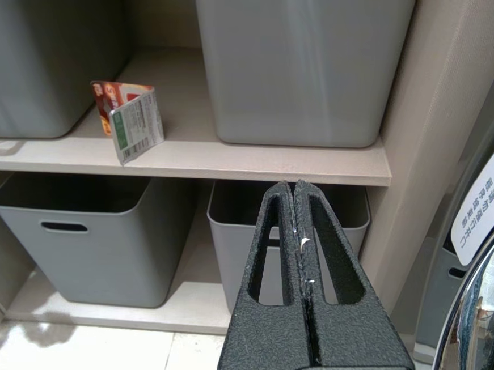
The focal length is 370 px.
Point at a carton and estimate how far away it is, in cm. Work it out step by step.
Pixel: (130, 115)
Opposite edges: (122, 82), (139, 155)
Size in pixels = √((139 - 122)² + (155 - 82)²) = 75 px
Physical size ≈ 10.3 cm
Depth = focal length × physical size / size in pixels = 370 × 10.3 / 75 = 50.8 cm
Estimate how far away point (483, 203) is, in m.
0.243
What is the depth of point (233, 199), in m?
0.735
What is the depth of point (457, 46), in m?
0.317
